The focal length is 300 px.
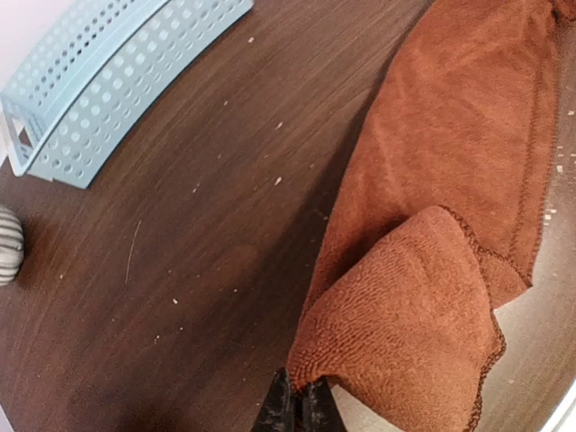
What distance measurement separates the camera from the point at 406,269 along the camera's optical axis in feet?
0.456

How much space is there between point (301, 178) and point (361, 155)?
4.6 cm

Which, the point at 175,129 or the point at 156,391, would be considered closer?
the point at 156,391

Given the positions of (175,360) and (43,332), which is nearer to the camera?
(175,360)

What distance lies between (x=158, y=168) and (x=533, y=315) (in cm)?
32.3

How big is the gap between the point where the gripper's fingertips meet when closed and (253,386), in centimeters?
12.1

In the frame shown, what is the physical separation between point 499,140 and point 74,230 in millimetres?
401

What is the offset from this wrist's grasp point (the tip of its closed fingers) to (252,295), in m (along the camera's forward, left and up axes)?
(0.114, 0.031, 0.004)

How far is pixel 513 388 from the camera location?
0.156m

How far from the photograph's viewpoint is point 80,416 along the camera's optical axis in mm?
211

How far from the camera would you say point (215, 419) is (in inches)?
7.52

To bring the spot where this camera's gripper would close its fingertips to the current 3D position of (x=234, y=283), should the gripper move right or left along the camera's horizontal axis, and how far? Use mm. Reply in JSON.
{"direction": "left", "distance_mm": 45}

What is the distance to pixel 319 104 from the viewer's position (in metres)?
0.229

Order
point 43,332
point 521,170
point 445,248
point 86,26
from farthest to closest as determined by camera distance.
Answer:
1. point 86,26
2. point 43,332
3. point 521,170
4. point 445,248

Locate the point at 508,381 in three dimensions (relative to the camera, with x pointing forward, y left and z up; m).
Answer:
(0.158, -0.151, -0.111)

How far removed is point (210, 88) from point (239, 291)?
0.604ft

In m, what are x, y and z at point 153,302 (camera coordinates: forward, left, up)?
(0.220, 0.114, -0.063)

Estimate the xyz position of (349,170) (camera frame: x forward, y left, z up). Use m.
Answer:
(0.208, -0.038, 0.038)

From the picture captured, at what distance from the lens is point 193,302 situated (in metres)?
0.214

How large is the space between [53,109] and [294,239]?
1.252 ft

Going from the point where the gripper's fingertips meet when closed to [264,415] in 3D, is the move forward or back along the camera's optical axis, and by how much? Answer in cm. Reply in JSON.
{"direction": "back", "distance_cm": 2.7}

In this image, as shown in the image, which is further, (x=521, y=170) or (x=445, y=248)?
(x=521, y=170)

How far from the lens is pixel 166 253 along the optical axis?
227 mm

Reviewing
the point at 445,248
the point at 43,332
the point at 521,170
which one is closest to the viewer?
the point at 445,248

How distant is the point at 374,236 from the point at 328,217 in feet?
0.116

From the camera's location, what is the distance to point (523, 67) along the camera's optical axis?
0.208 metres

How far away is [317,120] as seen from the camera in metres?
0.227
